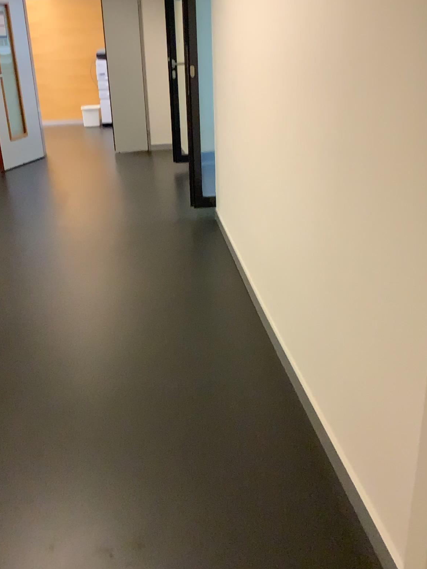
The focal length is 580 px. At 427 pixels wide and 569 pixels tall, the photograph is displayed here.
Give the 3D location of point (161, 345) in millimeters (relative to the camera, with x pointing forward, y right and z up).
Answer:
(2648, -235, -276)

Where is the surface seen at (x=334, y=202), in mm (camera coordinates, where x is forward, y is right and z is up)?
(1704, 353, 239)

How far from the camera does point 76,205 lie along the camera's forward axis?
4937 millimetres

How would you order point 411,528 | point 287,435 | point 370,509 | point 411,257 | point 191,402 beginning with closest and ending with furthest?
point 411,528, point 411,257, point 370,509, point 287,435, point 191,402

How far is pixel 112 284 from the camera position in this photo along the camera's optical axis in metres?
3.29

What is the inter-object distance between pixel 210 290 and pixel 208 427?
1212mm

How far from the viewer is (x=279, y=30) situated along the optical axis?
7.06 ft

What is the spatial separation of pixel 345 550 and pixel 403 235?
0.87m

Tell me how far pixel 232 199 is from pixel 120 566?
2.33 m

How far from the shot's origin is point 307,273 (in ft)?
6.72

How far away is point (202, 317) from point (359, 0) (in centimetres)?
178

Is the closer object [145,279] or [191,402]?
[191,402]

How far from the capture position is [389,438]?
1.41 meters

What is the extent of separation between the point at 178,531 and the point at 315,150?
47.8 inches

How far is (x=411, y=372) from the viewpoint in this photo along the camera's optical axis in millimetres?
1268

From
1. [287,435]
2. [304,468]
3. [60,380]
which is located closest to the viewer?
[304,468]

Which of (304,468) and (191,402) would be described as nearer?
(304,468)

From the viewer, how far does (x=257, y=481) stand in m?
1.81

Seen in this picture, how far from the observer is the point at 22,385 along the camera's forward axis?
236cm

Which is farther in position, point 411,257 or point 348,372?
point 348,372

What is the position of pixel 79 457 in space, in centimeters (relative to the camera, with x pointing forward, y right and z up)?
(194, -45, -58)

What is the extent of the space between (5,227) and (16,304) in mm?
1504

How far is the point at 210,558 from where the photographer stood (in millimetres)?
1548
